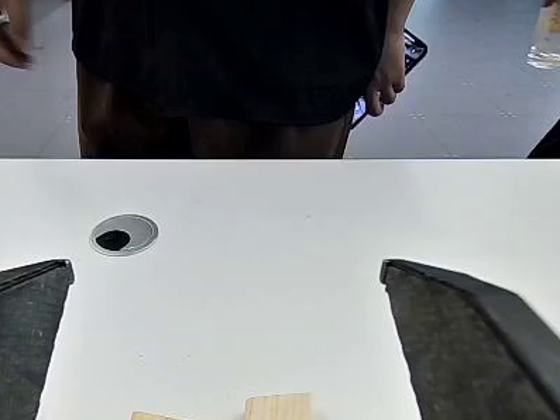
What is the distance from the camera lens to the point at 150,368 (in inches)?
9.75

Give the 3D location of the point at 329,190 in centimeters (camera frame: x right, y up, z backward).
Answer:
(4.6, 1.7, -42.4)

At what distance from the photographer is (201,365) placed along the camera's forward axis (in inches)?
9.90

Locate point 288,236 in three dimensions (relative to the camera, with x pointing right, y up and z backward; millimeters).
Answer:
(7, -23, -365)

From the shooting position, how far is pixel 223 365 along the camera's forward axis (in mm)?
252

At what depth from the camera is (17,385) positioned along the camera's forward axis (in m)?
0.07

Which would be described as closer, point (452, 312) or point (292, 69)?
point (452, 312)

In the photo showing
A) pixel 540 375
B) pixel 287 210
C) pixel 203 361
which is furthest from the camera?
pixel 287 210

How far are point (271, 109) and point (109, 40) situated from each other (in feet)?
0.70

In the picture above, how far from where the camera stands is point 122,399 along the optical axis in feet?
0.75

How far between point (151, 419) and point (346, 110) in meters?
0.48

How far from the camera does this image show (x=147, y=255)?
0.34 metres

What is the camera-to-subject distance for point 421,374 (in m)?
0.08

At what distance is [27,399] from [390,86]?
2.215 ft

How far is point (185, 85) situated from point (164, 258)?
0.852 feet

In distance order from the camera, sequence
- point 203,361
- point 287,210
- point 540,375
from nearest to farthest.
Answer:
1. point 540,375
2. point 203,361
3. point 287,210

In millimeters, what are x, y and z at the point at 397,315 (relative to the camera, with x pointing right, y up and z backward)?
(25, -23, -95)

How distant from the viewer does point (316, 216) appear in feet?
1.28

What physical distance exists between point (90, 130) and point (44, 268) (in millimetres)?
581

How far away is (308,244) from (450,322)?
0.927 ft

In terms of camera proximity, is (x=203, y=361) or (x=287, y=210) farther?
(x=287, y=210)

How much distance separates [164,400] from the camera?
230 mm
